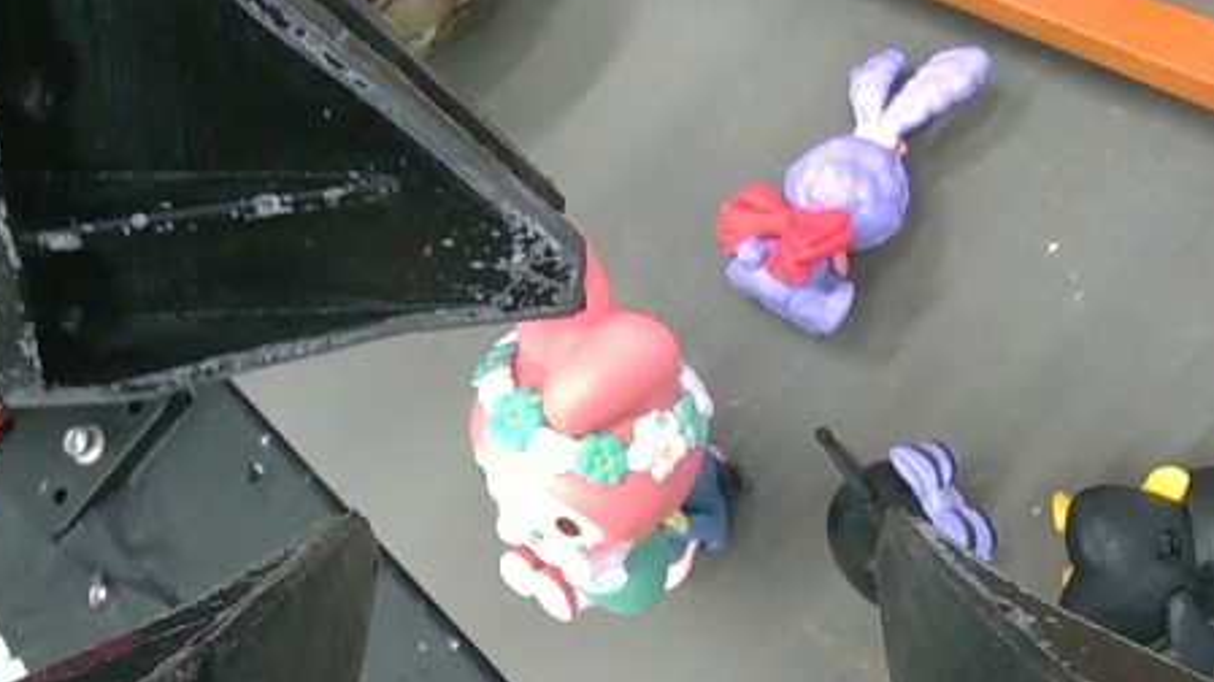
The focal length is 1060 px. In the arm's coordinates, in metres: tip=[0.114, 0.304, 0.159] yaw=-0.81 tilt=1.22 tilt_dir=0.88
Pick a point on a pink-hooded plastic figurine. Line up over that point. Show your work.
Pink-hooded plastic figurine: at (607, 474)
Spot straight below the gripper: (807, 643)
Error right in the image ≈ -0.010 m
Error up in the image ≈ 0.015 m
Image right, in the arm's axes = (cos(yaw), sin(yaw)) = (cos(-0.81), sin(-0.81)) = (0.689, -0.724)
Image up, in the arm's axes = (-sin(yaw), cos(yaw)) = (0.724, 0.689)
Move = error right × image right + error up × image up = -0.010 × (0.689, -0.724) + 0.015 × (0.724, 0.689) = (0.004, 0.018) m
Target = tip + move = (0.114, 0.304) + (0.004, 0.018) = (0.118, 0.322) m
Distance to move = √(0.004² + 0.018²) = 0.018 m
Lined up to begin with (within 0.02 m)? 0.018 < 0.02, so yes
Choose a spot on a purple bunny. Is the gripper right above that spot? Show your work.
Purple bunny: at (788, 239)
Spot straight below the gripper: (807, 643)
Error right in the image ≈ 0.006 m
Error up in the image ≈ 0.099 m
Image right, in the arm's axes = (cos(yaw), sin(yaw)) = (cos(-0.81), sin(-0.81)) = (0.689, -0.724)
Image up, in the arm's axes = (-sin(yaw), cos(yaw)) = (0.724, 0.689)
Move = error right × image right + error up × image up = 0.006 × (0.689, -0.724) + 0.099 × (0.724, 0.689) = (0.076, 0.064) m
Target = tip + move = (0.114, 0.304) + (0.076, 0.064) = (0.190, 0.368) m
Distance to move = √(0.076² + 0.064²) = 0.099 m
Lined up (within 0.02 m)? 0.099 ≥ 0.02, so no
